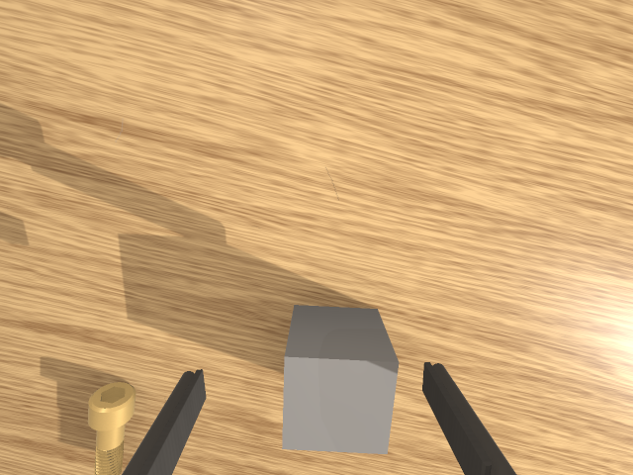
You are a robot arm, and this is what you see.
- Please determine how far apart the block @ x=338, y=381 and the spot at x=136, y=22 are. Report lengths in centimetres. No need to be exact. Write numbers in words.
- fifteen centimetres
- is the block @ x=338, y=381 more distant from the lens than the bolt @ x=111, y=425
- no
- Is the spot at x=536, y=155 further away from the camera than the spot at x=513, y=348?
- no
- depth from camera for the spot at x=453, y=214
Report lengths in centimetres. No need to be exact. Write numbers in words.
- thirteen centimetres
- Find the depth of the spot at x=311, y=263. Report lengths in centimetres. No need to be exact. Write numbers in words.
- fourteen centimetres
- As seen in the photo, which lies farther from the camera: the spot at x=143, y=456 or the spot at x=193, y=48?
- the spot at x=193, y=48
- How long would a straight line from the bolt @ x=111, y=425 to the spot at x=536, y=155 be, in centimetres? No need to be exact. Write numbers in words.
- twenty-two centimetres
